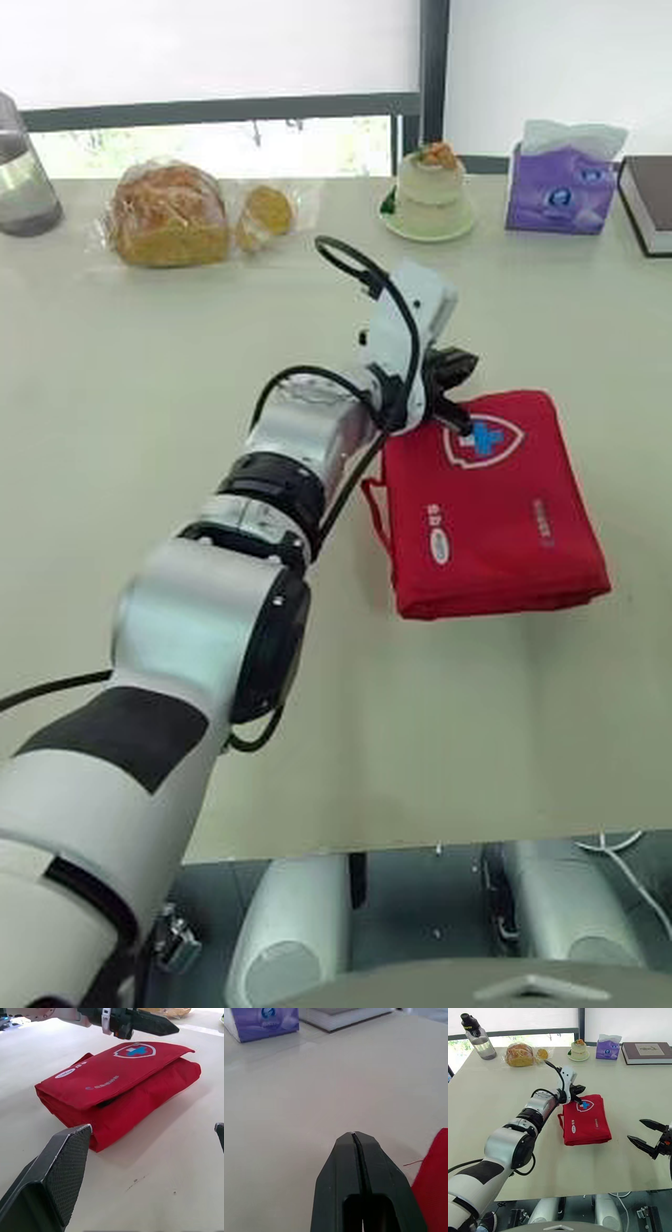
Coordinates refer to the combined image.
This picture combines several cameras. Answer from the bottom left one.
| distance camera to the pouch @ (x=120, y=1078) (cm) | 21.5 |
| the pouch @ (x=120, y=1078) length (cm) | 19.4 |
